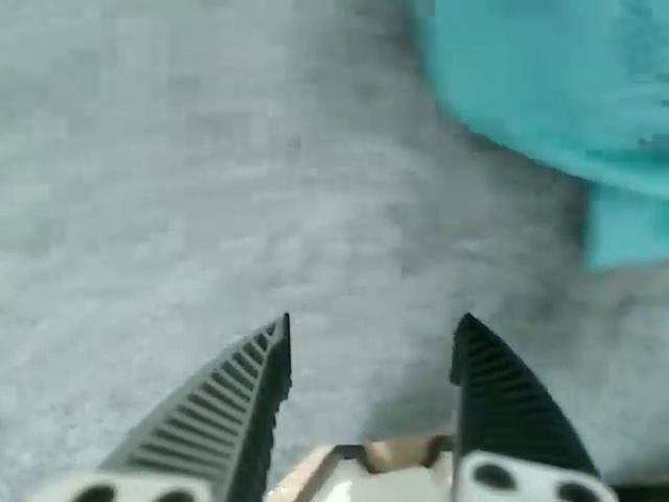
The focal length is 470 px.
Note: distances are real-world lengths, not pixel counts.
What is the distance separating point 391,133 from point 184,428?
131 millimetres

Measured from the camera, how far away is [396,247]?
200mm

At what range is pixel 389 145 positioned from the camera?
182 mm

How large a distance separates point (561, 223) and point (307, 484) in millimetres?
189

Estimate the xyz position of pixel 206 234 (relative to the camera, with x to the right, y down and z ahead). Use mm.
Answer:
(-52, -7, 193)

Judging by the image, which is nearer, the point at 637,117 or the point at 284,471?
the point at 637,117

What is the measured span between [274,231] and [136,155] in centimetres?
5.9

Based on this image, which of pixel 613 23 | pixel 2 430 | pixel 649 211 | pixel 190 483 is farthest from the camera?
pixel 2 430

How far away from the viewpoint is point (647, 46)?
0.166 metres

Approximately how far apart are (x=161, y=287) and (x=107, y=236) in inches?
1.17

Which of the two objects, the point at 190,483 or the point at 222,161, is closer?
the point at 190,483

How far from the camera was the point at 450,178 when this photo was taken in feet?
0.619

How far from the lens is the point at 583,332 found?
0.225 m

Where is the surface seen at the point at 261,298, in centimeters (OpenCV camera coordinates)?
(-3.1, 2.0, 20.7)

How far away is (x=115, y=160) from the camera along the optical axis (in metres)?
0.179

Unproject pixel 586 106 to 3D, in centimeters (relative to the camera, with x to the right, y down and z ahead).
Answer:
(9.4, -5.4, 17.4)

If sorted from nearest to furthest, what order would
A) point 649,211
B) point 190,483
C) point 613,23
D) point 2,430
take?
point 190,483
point 613,23
point 649,211
point 2,430

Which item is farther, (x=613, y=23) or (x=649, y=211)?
(x=649, y=211)

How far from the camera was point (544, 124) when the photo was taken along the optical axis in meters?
0.175

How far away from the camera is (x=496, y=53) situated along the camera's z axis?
0.166m

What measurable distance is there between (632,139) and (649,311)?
0.291 ft

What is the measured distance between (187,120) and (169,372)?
4.63 inches

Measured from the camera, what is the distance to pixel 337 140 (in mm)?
180
